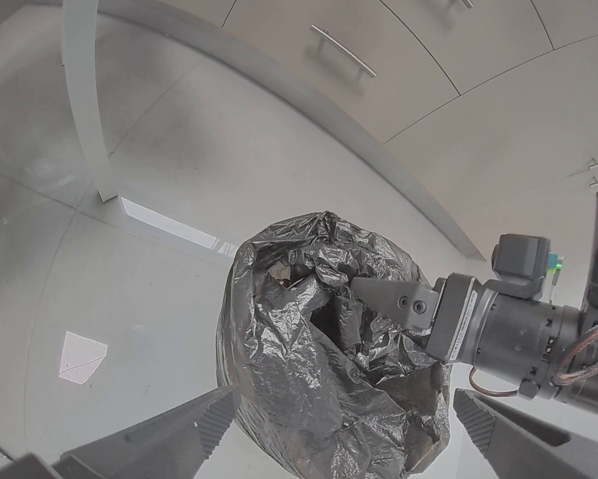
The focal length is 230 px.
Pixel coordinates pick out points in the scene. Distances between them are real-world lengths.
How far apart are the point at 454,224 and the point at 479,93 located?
0.573 m

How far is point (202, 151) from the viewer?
0.427 metres

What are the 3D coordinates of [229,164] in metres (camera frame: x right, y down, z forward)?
(-0.137, -0.147, 0.449)

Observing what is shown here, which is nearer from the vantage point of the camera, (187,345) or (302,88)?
(187,345)

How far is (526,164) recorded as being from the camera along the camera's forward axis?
0.426m

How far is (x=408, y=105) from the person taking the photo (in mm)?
460

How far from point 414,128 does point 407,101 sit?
0.075 meters

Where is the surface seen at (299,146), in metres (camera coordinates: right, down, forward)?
(-0.003, -0.230, 0.564)

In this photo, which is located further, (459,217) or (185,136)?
(459,217)

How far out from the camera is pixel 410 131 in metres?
0.514

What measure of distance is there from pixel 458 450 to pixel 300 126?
127.7 centimetres

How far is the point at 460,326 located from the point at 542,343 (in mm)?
52

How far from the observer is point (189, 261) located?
1.169 ft

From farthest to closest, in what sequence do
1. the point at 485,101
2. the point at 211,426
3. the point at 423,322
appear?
the point at 485,101 → the point at 423,322 → the point at 211,426

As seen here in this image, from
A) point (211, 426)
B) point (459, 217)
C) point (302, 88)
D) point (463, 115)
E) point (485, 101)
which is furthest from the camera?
point (459, 217)

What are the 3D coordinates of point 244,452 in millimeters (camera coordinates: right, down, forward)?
(-107, 339, 280)

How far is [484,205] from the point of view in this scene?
61.0 cm

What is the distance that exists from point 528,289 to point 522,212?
769 millimetres

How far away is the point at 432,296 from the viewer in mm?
111

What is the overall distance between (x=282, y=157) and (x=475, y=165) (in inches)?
19.96

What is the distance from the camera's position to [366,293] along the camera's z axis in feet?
0.487

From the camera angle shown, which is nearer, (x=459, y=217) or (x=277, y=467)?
(x=277, y=467)

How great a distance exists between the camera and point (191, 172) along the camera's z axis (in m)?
0.404
